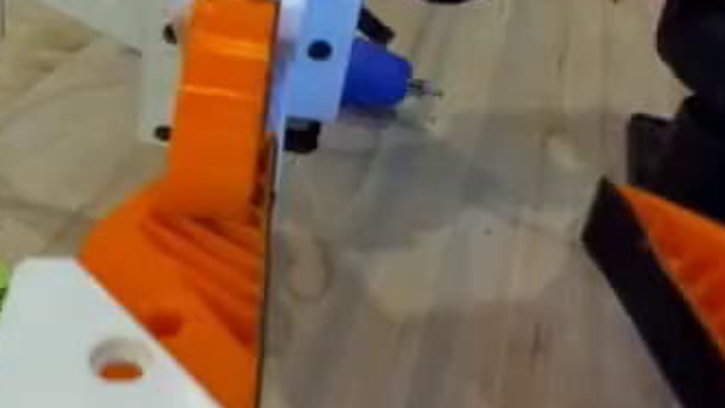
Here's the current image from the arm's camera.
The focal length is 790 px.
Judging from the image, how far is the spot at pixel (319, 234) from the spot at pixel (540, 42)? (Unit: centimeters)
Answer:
33.8 cm.
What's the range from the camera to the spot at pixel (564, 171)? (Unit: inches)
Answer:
21.0 in.
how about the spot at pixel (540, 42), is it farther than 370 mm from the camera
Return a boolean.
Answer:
True
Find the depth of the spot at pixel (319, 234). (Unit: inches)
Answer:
17.2 in.
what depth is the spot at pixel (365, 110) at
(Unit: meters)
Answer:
0.549 m.
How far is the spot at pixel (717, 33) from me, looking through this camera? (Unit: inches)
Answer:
16.8 in.
